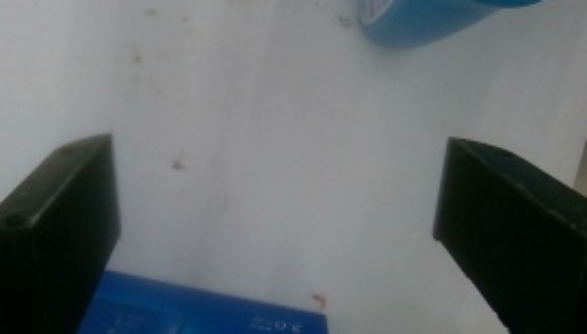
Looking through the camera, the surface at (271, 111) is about 31.0 centimeters away.
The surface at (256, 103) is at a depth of 30.9 centimeters.
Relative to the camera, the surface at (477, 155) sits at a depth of 9.9 centimeters.
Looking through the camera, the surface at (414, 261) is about 33.3 centimeters away.
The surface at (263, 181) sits 31.9 centimeters from the camera.
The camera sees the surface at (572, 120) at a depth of 32.0 centimeters.
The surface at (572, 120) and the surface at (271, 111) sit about 19.0 centimeters from each other.
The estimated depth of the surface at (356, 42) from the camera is 30.5 centimeters.
